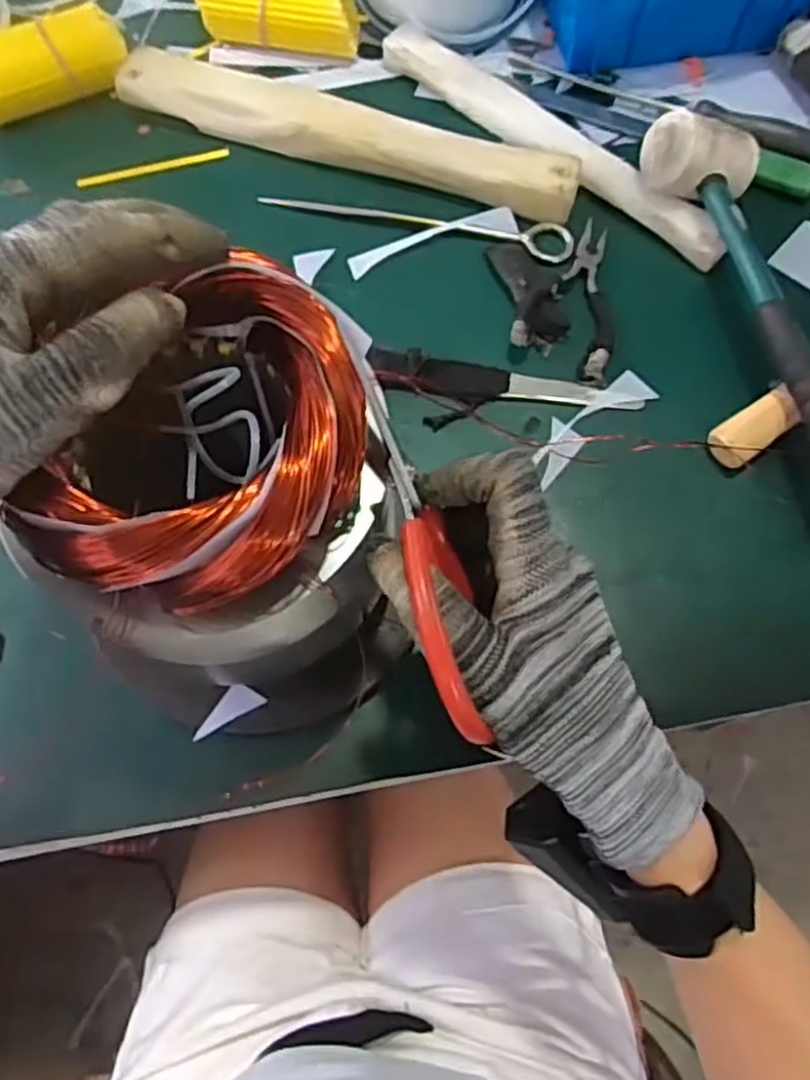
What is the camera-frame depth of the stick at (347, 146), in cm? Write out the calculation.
Opposite edges: (118, 74), (575, 197)
Physical span across the view ~ 34.1 cm
Apparent span = sqrt((575 - 118)**2 + (197 - 74)**2) = 473 px
Focal length ~ 760 px
Depth = focal length * physical span / apparent span = 760 * 34.1 / 473 = 54.8 cm
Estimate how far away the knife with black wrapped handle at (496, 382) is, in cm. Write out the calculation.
Opposite edges: (371, 368), (655, 400)
Physical span across the view ~ 18.0 cm
Apparent span = sqrt((655 - 371)**2 + (400 - 368)**2) = 286 px
Depth = focal length * physical span / apparent span = 760 * 18.0 / 286 = 47.8 cm
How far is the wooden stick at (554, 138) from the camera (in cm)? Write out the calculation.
Opposite edges: (388, 36), (723, 255)
Physical span across the view ~ 29.0 cm
Apparent span = sqrt((723 - 388)**2 + (255 - 36)**2) = 400 px
Depth = focal length * physical span / apparent span = 760 * 29.0 / 400 = 55.1 cm
